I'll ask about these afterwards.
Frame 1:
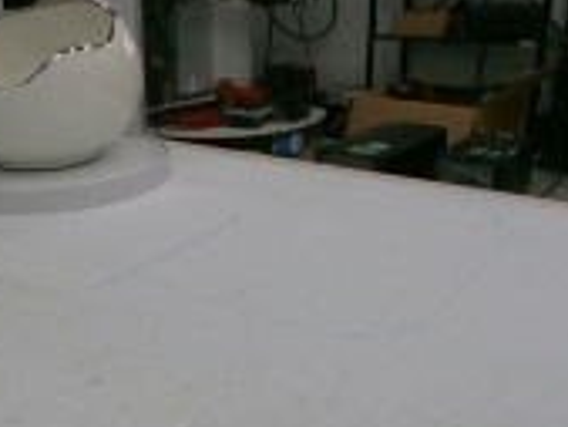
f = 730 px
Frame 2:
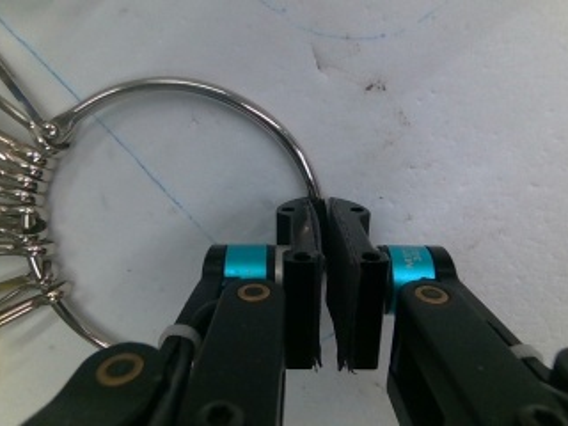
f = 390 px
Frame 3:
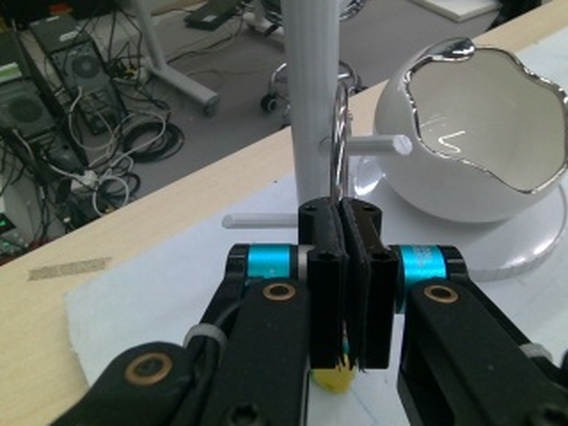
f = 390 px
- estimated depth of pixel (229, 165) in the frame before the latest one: 10.4cm.
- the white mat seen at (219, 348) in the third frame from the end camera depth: 26.9cm.
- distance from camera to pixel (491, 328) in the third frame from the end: 28.9cm.
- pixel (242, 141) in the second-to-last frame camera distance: 10.2cm.
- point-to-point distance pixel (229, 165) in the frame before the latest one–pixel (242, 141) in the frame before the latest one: 0.8cm.
